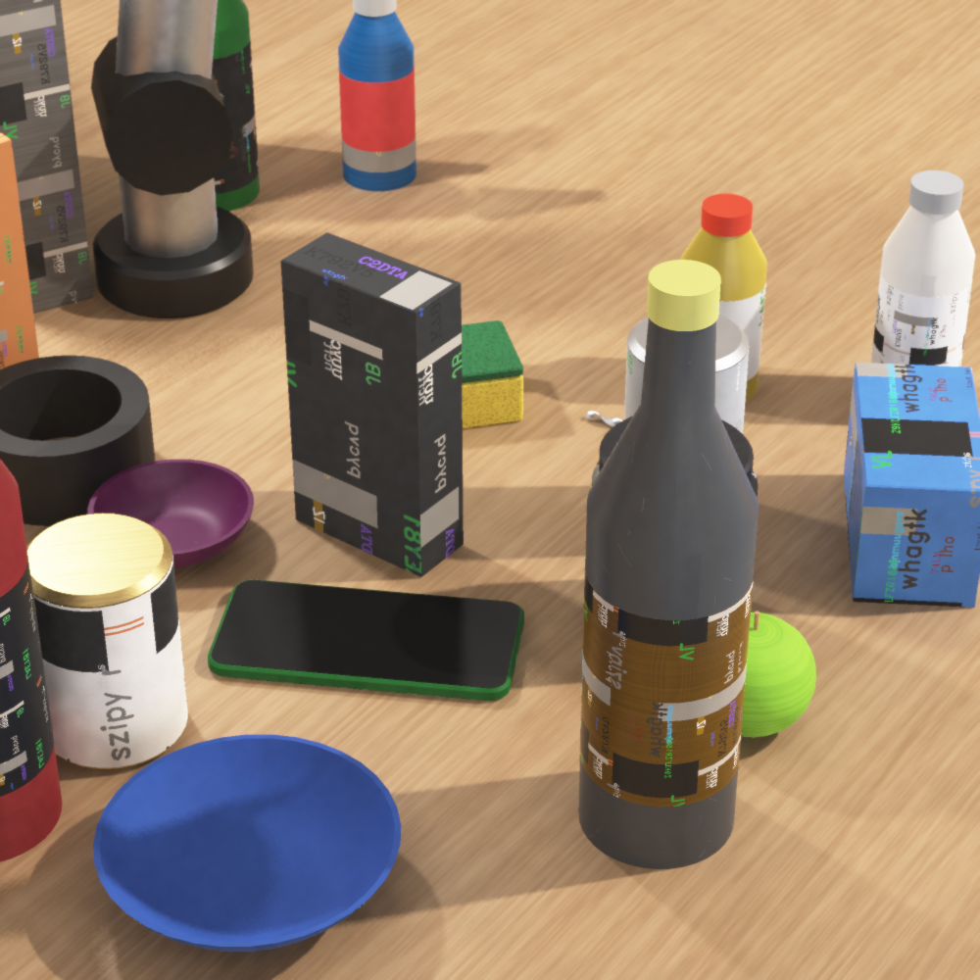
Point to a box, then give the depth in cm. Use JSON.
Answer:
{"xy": [375, 401], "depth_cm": 127.6}

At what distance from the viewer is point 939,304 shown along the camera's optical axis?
1.399 m

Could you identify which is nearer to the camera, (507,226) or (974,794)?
(974,794)

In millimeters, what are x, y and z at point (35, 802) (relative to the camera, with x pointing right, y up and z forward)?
(-216, -148, 1137)

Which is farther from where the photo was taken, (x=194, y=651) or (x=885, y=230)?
(x=885, y=230)

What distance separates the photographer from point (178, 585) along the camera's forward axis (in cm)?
131.8

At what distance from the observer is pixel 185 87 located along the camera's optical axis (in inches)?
57.78

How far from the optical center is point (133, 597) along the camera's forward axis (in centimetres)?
113.6

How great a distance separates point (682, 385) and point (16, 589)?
0.313 m

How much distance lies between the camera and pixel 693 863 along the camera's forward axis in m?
1.138

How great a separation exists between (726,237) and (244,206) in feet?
1.351

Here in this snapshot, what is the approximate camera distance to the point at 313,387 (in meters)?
1.303

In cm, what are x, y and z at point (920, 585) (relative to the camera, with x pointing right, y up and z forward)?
(23.3, -5.2, 129.5)

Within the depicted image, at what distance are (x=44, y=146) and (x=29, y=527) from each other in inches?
10.75

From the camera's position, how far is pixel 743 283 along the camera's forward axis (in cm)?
141.8

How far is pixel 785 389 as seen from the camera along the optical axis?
4.859 feet

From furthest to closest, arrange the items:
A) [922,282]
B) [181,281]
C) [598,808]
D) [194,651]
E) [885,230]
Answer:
[885,230], [181,281], [922,282], [194,651], [598,808]

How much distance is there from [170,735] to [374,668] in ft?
0.378
